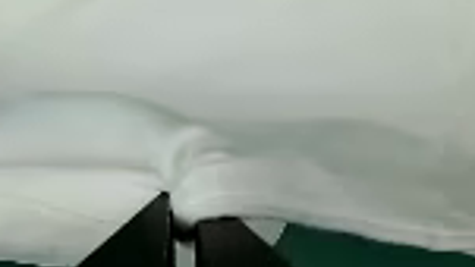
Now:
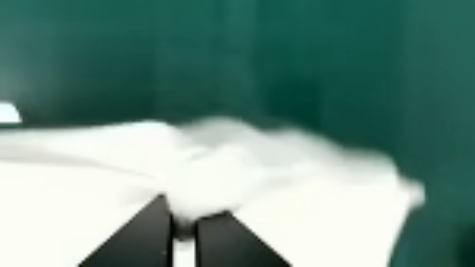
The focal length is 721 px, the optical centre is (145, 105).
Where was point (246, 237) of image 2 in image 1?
on the gripper
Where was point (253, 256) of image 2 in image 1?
on the gripper
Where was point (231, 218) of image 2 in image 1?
on the gripper
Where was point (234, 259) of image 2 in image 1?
on the gripper
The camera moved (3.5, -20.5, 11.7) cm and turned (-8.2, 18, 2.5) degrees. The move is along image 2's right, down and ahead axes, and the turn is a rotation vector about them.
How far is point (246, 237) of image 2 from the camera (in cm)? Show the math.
Same point in image 1: it moves with the camera, so can't triangulate
Depth ~ 13.9 cm
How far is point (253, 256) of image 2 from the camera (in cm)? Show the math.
Same point in image 1: it moves with the camera, so can't triangulate
Depth ~ 12.9 cm
